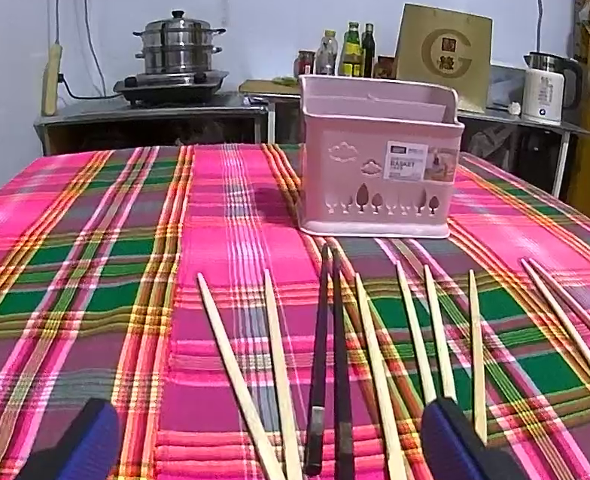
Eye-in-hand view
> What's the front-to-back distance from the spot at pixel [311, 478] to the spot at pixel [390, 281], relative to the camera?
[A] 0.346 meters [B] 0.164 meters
[B] 0.164 meters
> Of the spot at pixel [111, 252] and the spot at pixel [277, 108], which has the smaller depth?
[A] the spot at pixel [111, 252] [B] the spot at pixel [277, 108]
[A] the spot at pixel [111, 252]
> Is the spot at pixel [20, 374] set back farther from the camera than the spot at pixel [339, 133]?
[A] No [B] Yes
[A] No
